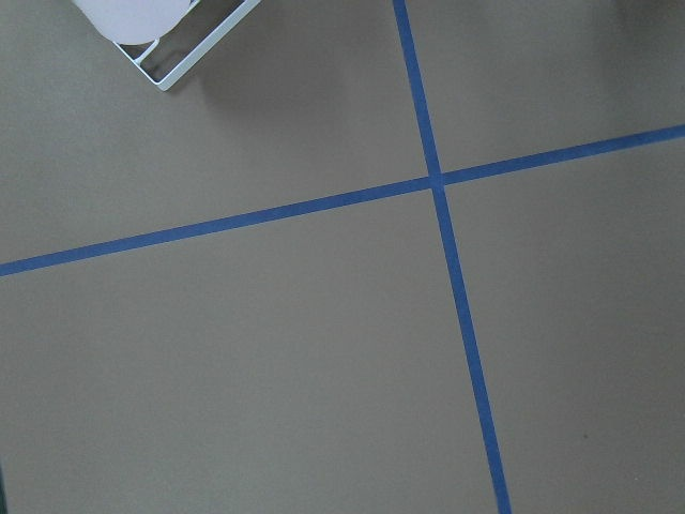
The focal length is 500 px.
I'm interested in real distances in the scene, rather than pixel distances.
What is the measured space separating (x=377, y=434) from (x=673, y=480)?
0.231m

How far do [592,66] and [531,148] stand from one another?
81 mm

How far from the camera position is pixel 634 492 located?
38.3cm

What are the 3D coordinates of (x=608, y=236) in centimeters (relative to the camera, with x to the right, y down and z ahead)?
(20.8, -1.9, 39.0)

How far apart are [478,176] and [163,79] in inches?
10.42

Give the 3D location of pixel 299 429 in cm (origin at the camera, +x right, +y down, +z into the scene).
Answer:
(-3.5, 13.6, 39.9)

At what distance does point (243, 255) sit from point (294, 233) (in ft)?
0.149

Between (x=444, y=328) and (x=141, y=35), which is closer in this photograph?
(x=141, y=35)

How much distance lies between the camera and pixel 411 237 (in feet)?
1.308

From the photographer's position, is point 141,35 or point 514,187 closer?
point 141,35

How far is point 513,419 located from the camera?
0.390m

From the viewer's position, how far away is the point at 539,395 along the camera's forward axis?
1.277ft

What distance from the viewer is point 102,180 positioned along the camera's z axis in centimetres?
41.5

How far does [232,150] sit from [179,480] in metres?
0.272

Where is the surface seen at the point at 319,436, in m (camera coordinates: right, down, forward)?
(-0.019, 0.141, 0.398)

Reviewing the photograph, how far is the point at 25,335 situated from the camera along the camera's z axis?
0.415m

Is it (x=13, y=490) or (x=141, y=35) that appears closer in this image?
(x=141, y=35)

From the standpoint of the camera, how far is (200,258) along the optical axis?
16.06 inches

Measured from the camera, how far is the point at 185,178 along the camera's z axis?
16.16 inches

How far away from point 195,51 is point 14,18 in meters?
0.169

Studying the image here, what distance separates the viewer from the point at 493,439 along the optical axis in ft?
1.280
